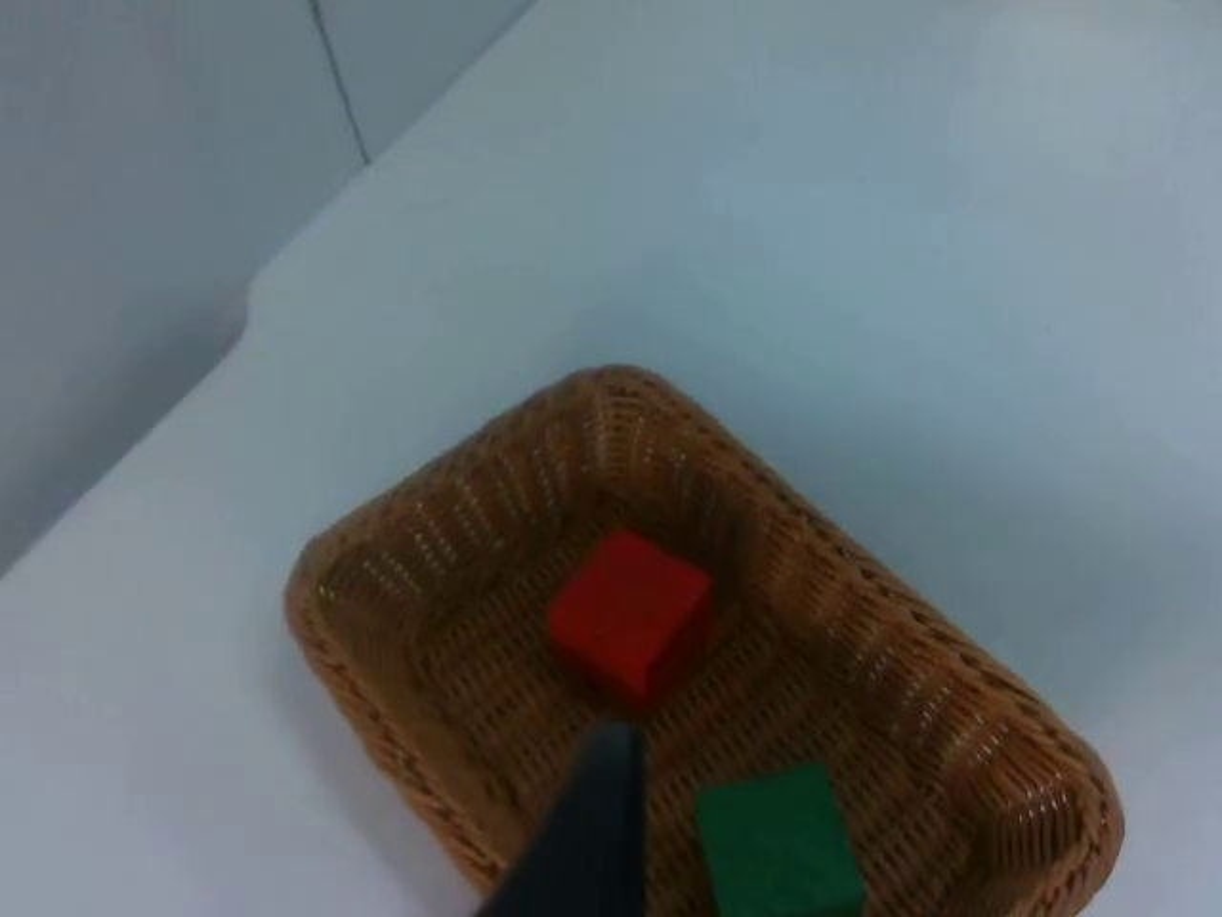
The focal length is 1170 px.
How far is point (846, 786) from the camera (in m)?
0.467
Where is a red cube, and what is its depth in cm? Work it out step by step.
Location: (631, 616)
Edge pixels: (585, 679), (677, 557)
Size in the image = sqrt((677 - 585)**2 + (679 - 557)**2) = 153 px
True size ~ 6.5 cm
Depth = focal length * true size / size in the image = 1170 * 6.5 / 153 = 49.7 cm
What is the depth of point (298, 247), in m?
0.699
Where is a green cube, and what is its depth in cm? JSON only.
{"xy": [774, 841], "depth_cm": 40.6}
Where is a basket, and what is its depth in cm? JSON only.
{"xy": [384, 633], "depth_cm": 50.9}
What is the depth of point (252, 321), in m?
0.666
